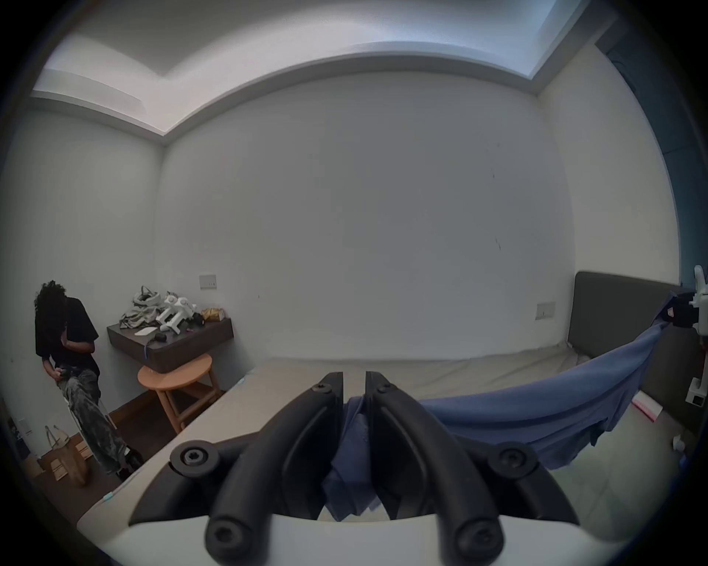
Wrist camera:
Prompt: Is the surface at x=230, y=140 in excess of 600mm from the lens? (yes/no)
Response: yes

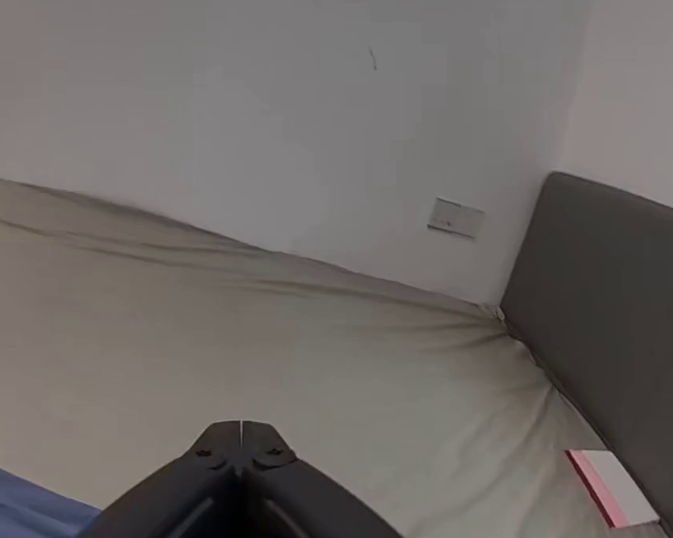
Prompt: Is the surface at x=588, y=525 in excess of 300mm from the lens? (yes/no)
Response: yes

